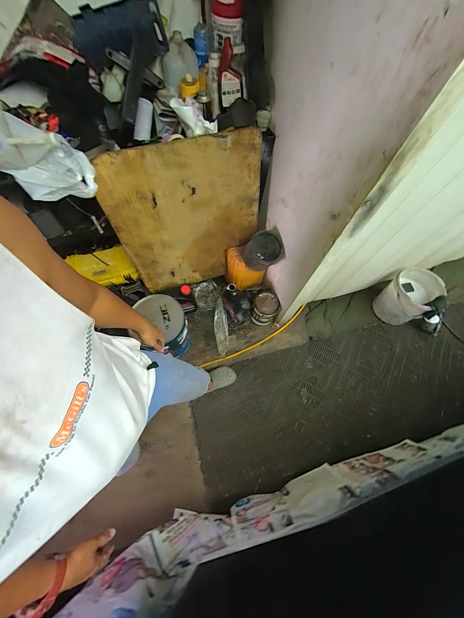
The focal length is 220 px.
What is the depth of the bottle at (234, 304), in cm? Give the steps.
Opposite edges: (227, 285), (246, 321)
Physical size ~ 26.1 cm
Size in pixels = sqrt((246 - 227)**2 + (321 - 285)**2) = 41 px
Distance = focal length * physical size / size in pixels = 220 * 26.1 / 41 = 140.0 cm
